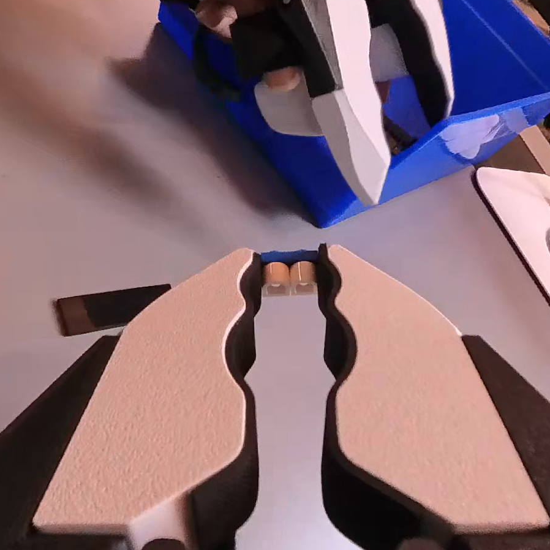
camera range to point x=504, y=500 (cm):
6.4
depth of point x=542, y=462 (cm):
6.9
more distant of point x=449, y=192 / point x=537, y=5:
point x=537, y=5
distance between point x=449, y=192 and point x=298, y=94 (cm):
24.2
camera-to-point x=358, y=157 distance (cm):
20.3
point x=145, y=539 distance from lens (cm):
6.3
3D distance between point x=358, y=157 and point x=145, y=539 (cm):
17.0
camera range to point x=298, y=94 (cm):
21.0
